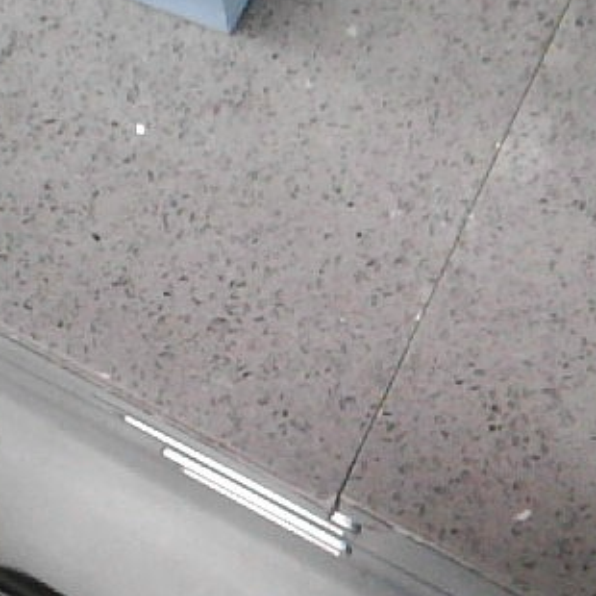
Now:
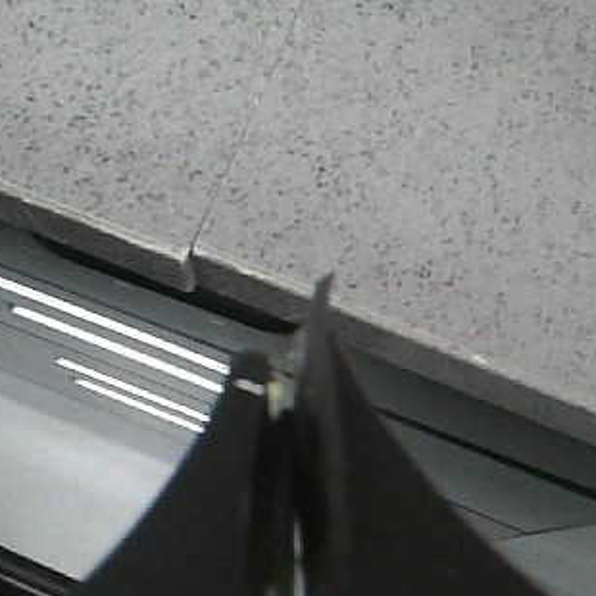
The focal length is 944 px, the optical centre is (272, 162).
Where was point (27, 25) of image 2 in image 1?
[169, 205]
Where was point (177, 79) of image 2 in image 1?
[331, 280]
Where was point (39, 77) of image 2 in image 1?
[178, 268]
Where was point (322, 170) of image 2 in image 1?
[494, 409]
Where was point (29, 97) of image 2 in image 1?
[167, 291]
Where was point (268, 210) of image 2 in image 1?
[429, 455]
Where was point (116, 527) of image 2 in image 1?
out of view
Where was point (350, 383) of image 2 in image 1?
on the gripper
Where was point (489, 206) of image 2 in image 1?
out of view
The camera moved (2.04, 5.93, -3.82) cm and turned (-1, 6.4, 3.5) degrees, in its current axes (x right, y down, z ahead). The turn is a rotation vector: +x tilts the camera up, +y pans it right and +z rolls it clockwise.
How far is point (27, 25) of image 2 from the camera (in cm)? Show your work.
In image 1: (169, 205)
Lens distortion: small
With the camera's turn undone = (169, 205) rotated by (1, -6.4, -3.5) degrees = (63, 199)
Disparity in y = 199 - 25 = 174 px
Pixels from centre = 199 - 162 = 37 px
Depth = (focal length * move down - pixels from centre * move ahead) / disparity = (944 * 5.93 - 37 * (-3.82)) / 174 = (5597.92 - (-141.34)) / 174 = 5739.26 / 174 = 33.0 cm
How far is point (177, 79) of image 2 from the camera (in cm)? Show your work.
In image 1: (331, 280)
Lens distortion: small
With the camera's turn undone = (331, 280) rotated by (1, -6.4, -3.5) degrees = (232, 263)
Disparity in y = 263 - 79 = 184 px
Pixels from centre = 263 - 162 = 101 px
Depth = (focal length * move down - pixels from centre * move ahead) / disparity = (944 * 5.93 - 101 * (-3.82)) / 184 = (5597.92 - (-385.82)) / 184 = 5983.74 / 184 = 32.5 cm
